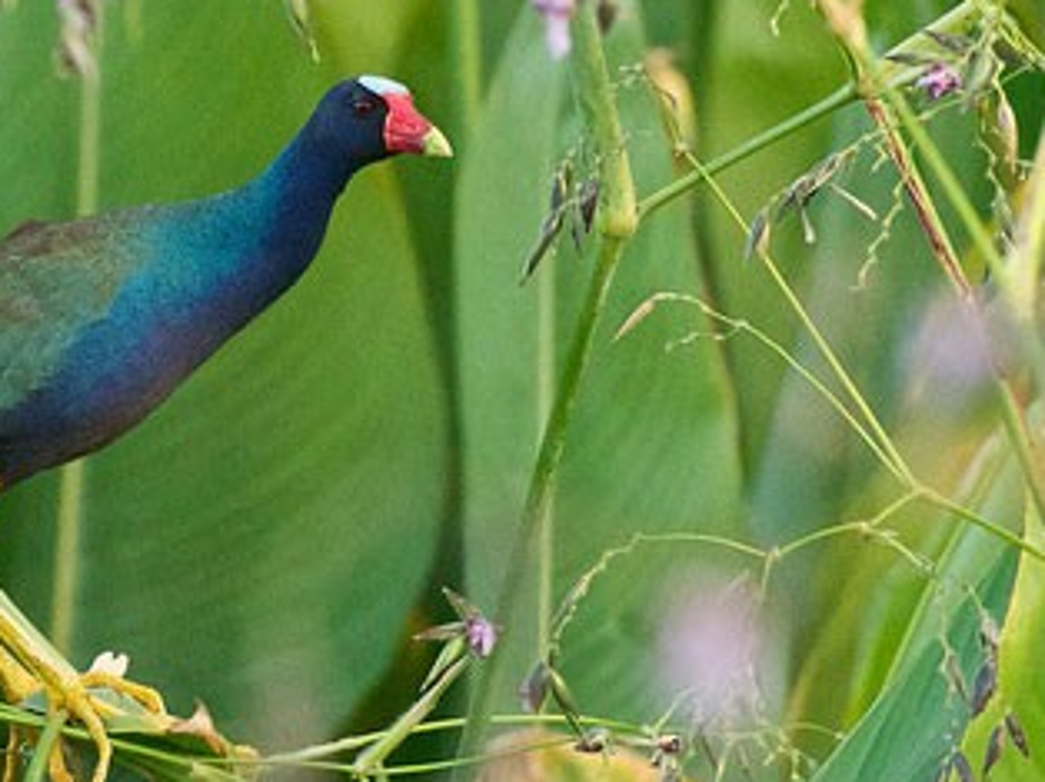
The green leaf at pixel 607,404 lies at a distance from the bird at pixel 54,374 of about 0.3m.
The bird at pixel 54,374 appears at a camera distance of 1.5m.
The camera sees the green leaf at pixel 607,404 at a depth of 1.7m.
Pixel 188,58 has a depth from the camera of 1.8m.
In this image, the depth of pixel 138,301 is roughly 1.5m.
